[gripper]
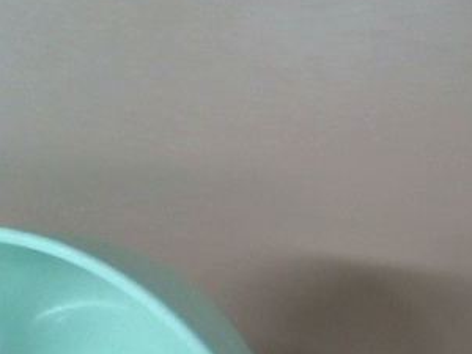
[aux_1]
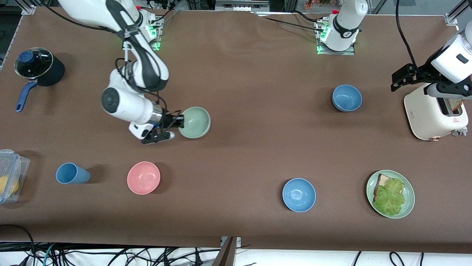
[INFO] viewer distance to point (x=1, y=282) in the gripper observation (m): 0.169
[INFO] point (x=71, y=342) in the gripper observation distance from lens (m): 0.180
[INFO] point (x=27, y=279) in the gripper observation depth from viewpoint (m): 0.171
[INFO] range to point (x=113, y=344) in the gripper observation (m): 0.178
